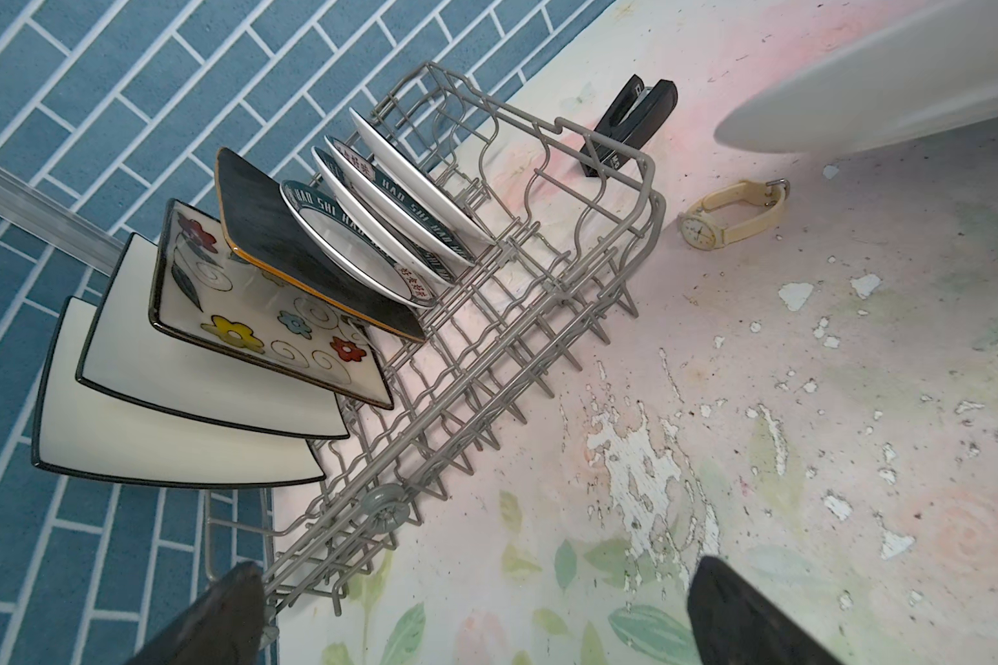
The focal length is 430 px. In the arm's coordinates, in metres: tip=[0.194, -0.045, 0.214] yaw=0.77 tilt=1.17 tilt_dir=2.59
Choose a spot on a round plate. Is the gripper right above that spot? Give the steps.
Round plate: pixel (320, 214)
Going straight down, the gripper lands at: (665, 620)
Error right in the image ≈ -0.199 m
Error up in the image ≈ 0.283 m
Image right, in the arm's axes = (cos(yaw), sin(yaw)) = (cos(0.77), sin(0.77)) = (0.718, 0.696)
Image up, in the arm's axes = (-sin(yaw), cos(yaw)) = (-0.696, 0.718)
Move = error right × image right + error up × image up = -0.199 × (0.718, 0.696) + 0.283 × (-0.696, 0.718) = (-0.340, 0.065) m
Target = tip + move = (0.194, -0.045) + (-0.340, 0.065) = (-0.146, 0.020) m
Distance to move = √((-0.340)² + 0.065²) = 0.346 m
Lined up (within 0.02 m)? 0.346 ≥ 0.02, so no
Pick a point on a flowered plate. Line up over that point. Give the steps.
Flowered plate: pixel (221, 305)
Going straight down, the gripper lands at: (665, 620)
Error right in the image ≈ -0.259 m
Error up in the image ≈ 0.197 m
Image right, in the arm's axes = (cos(yaw), sin(yaw)) = (cos(0.77), sin(0.77)) = (0.718, 0.696)
Image up, in the arm's axes = (-sin(yaw), cos(yaw)) = (-0.696, 0.718)
Move = error right × image right + error up × image up = -0.259 × (0.718, 0.696) + 0.197 × (-0.696, 0.718) = (-0.323, -0.039) m
Target = tip + move = (0.194, -0.045) + (-0.323, -0.039) = (-0.129, -0.084) m
Distance to move = √((-0.323)² + (-0.039)²) = 0.325 m
Already lined up (within 0.02 m)? 0.325 ≥ 0.02, so no
